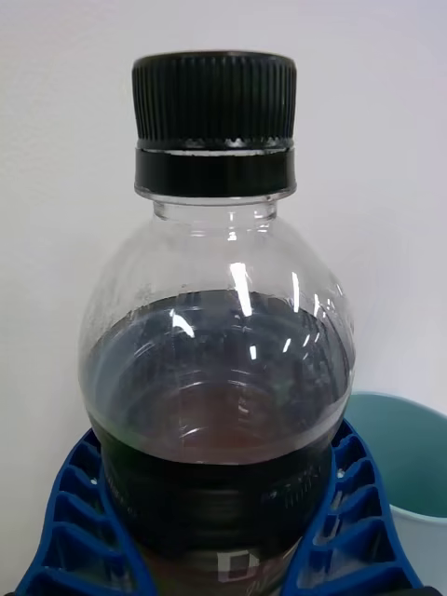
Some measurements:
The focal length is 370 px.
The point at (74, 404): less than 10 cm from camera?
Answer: no
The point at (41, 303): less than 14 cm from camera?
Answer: no
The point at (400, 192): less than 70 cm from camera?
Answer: yes
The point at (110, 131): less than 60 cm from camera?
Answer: yes
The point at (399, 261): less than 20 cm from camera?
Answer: no
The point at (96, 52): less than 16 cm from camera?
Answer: no
